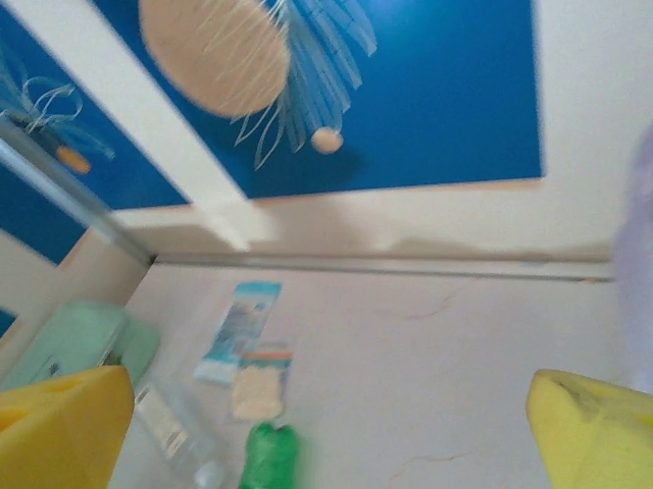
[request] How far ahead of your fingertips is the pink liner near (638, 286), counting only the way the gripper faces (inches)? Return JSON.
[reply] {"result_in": 3.2}
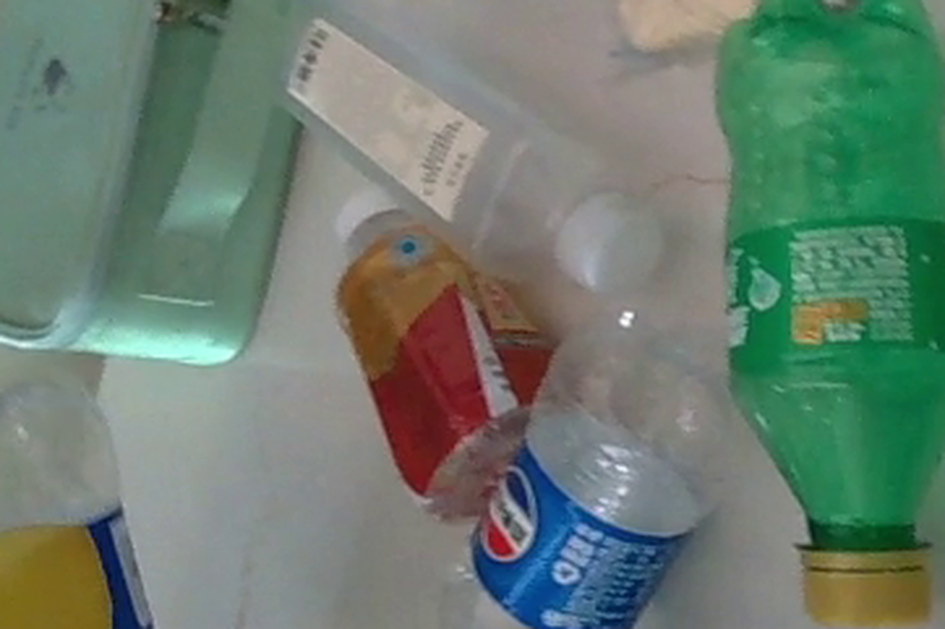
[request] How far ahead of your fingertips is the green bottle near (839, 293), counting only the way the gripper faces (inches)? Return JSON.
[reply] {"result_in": 5.2}
